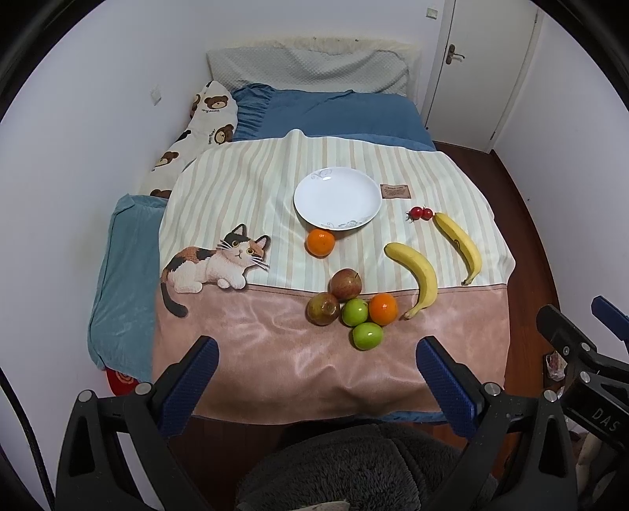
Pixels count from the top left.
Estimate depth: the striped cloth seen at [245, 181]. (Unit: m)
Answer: 0.413 m.
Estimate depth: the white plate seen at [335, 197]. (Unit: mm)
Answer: 381 mm.
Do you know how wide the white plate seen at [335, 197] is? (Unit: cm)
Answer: 14.2 cm.
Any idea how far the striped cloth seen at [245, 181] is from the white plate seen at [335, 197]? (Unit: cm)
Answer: 16.8 cm.
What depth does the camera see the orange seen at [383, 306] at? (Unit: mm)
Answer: 294 mm.
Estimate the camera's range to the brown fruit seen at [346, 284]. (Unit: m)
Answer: 0.312 m.
